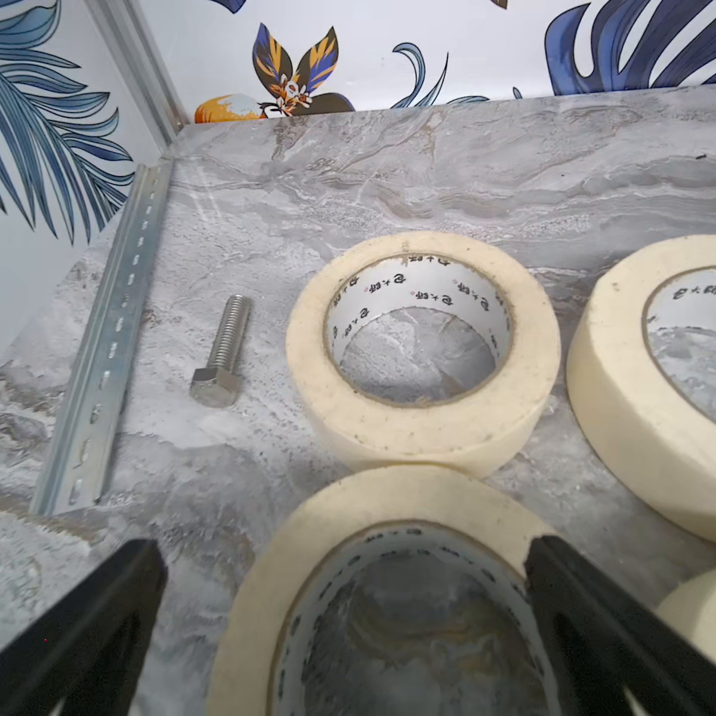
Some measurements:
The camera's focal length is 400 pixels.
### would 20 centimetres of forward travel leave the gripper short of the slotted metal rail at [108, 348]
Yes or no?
no

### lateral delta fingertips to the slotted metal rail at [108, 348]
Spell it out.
left: fourteen centimetres

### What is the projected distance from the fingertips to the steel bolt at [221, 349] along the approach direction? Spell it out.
twelve centimetres

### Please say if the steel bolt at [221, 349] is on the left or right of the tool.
left

